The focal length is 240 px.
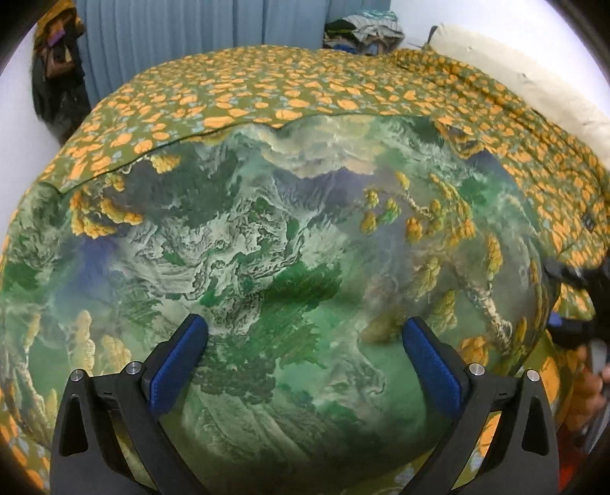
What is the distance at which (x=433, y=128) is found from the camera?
0.206 metres

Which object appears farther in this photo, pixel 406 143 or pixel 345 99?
pixel 345 99

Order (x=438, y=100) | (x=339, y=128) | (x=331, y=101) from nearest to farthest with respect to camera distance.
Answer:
(x=339, y=128), (x=331, y=101), (x=438, y=100)

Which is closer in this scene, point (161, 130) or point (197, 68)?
point (161, 130)

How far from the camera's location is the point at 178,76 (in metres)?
0.590

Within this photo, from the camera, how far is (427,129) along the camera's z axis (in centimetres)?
20.5

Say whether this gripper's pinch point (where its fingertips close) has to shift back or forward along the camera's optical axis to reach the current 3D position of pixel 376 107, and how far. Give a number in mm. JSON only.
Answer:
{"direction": "forward", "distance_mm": 310}

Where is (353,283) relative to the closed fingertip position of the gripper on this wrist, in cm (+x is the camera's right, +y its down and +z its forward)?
(2.8, -1.8, 0.0)

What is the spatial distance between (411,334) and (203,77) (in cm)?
84.6

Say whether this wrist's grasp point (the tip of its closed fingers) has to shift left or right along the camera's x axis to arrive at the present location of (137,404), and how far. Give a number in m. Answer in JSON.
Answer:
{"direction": "left", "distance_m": 0.047}

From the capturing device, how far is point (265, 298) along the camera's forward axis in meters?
0.124

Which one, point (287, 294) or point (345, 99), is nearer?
point (287, 294)

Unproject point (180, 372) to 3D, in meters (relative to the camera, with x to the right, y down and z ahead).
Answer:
(-0.047, 0.046, 0.073)

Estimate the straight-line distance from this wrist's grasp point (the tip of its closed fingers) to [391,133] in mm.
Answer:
181

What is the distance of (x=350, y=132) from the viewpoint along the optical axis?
0.590 feet

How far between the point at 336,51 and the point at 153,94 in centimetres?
120.6

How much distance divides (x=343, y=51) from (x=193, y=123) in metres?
1.435

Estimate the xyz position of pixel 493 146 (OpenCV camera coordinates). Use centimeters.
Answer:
(53.7, -30.3, 45.6)

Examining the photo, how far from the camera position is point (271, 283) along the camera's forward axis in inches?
5.03

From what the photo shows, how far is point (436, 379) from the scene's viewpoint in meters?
0.069

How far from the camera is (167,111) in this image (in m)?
0.375

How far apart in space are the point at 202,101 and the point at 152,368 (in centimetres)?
52.1

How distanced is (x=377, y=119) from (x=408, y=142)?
3.7 cm

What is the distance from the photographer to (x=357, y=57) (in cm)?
104.6

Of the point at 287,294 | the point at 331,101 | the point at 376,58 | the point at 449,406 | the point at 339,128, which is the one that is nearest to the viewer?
the point at 449,406

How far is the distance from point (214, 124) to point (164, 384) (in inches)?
14.76

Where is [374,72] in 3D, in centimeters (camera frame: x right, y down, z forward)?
(31.4, -79.8, 78.3)
